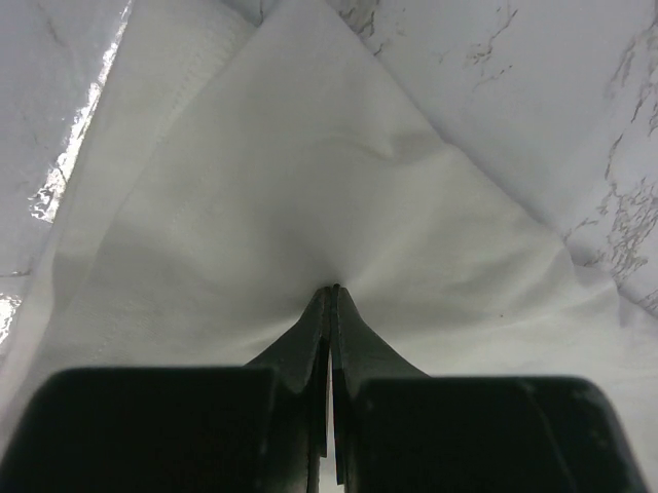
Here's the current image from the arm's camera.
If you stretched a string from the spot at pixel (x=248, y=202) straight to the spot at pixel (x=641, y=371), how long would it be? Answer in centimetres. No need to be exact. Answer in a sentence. The estimated distance from the spot at pixel (x=641, y=371) to the spot at pixel (x=248, y=202) is 24 cm.
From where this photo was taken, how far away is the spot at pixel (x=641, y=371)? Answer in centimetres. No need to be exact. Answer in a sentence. As far as I can tell, the spot at pixel (x=641, y=371) is 23 cm from the camera.
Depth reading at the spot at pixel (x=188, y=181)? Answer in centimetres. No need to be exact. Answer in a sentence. The spot at pixel (x=188, y=181) has a depth from the camera of 12 cm.
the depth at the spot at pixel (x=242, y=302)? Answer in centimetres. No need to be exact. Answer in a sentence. Measured from the camera, the spot at pixel (x=242, y=302) is 14 cm away.
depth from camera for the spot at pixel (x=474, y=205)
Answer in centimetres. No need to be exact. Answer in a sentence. The camera is separated from the spot at pixel (x=474, y=205) by 14 cm.
